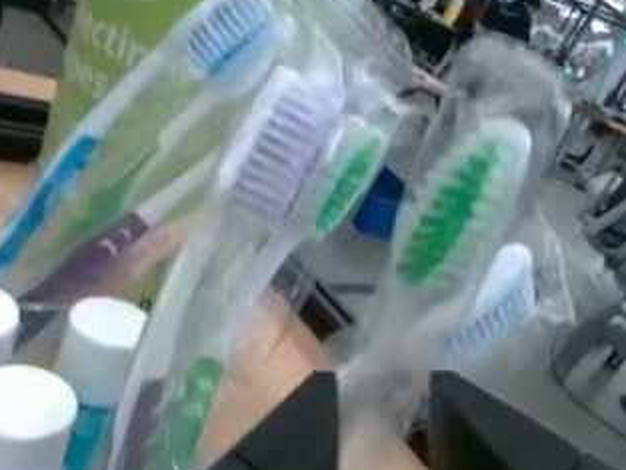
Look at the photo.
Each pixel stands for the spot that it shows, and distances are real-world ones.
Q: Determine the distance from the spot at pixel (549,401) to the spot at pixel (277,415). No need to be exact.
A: 2.50 meters
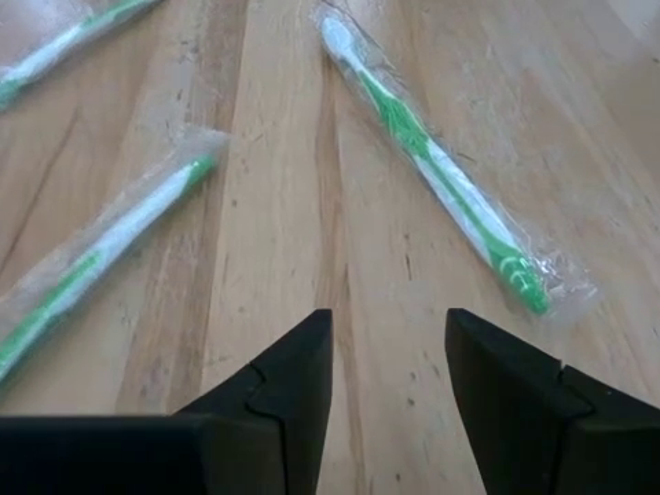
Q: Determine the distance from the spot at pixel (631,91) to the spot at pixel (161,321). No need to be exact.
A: 0.26 meters
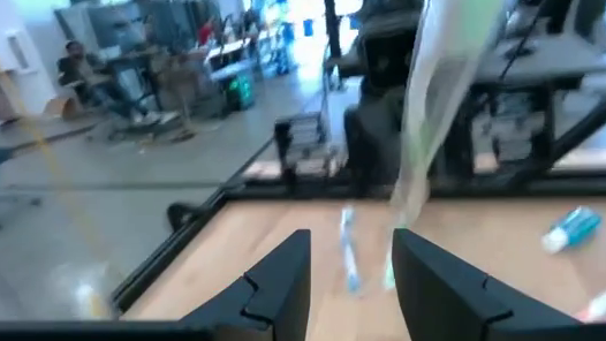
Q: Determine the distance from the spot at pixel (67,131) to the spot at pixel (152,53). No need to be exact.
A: 1.71 meters
